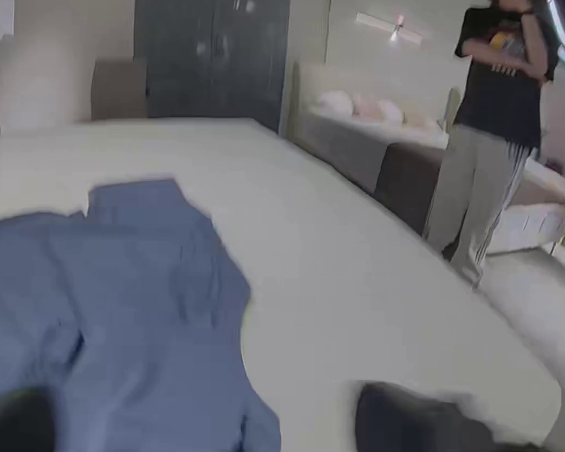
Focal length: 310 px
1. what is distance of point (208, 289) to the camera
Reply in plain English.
The depth is 12.2 inches.
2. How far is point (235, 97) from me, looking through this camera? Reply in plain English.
I'd say 110.3 inches.
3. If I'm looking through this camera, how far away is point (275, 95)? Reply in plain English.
115.8 inches or so.
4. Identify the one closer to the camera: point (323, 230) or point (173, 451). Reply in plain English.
Point (173, 451) is nearer.
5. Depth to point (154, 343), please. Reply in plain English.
Around 9.2 inches.
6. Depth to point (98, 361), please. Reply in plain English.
8.0 inches, roughly.
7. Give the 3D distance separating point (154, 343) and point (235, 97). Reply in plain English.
Around 114.8 inches, point to point.
